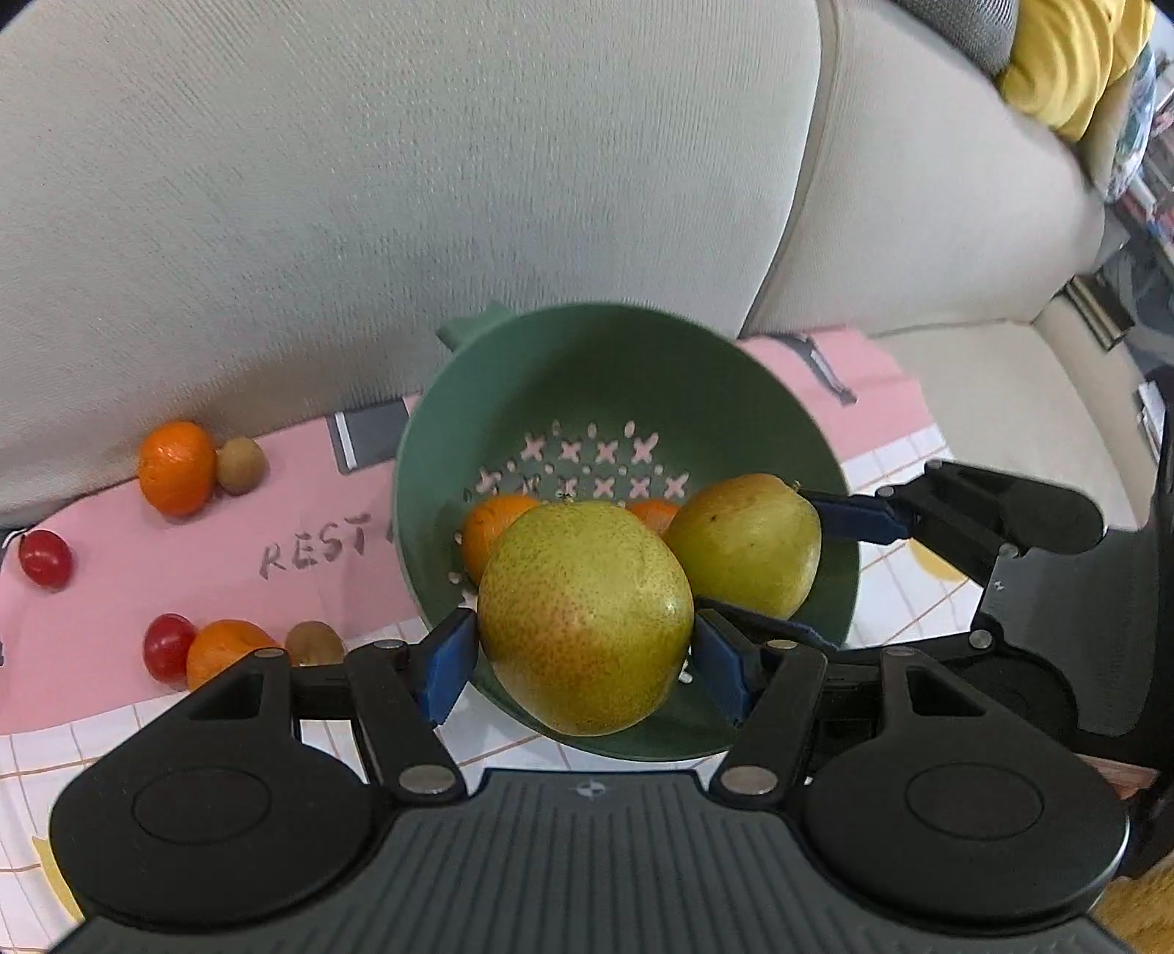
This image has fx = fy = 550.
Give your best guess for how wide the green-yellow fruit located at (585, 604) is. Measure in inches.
2.1 in
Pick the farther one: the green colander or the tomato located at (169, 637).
The green colander
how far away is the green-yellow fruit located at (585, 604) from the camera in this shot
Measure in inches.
4.7 in
